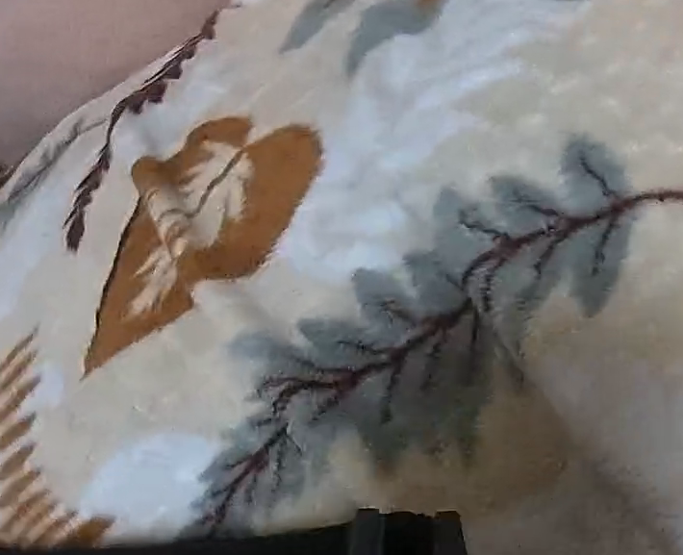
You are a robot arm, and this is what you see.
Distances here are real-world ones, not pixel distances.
measured distance the spot at pixel (678, 500) to the spot at pixel (250, 270) = 162 millimetres.
3D dist the spot at pixel (629, 260) to the spot at pixel (366, 197) = 95 millimetres.
the spot at pixel (629, 260) distance to camera = 134 millimetres.
less depth (the spot at pixel (53, 77) vs the spot at pixel (366, 197)) = The spot at pixel (366, 197).
range to the spot at pixel (250, 270) = 217 millimetres.
3D distance between the spot at pixel (156, 61) and the spot at pixel (53, 77) = 117 millimetres.
the spot at pixel (156, 61) depth estimate = 413 millimetres.
